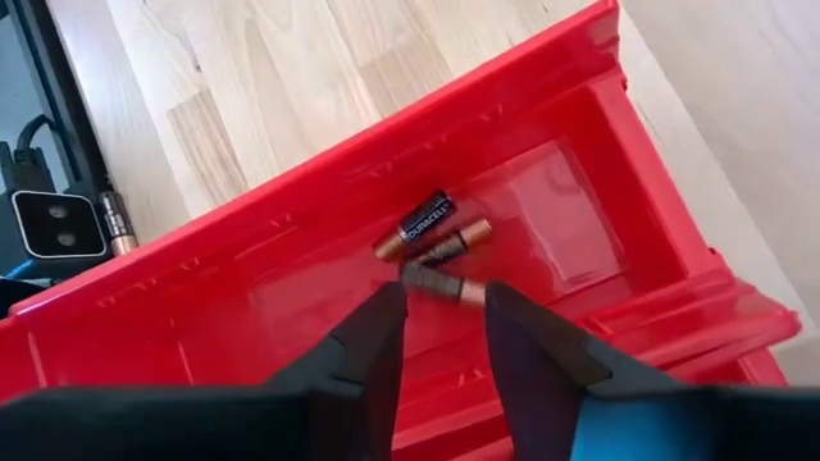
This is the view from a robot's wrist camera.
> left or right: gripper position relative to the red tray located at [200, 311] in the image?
right
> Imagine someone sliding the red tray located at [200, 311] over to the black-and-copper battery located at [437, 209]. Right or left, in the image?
right
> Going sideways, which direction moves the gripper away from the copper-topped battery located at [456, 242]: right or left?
left
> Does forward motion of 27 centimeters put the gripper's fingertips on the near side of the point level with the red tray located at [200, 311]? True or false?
False
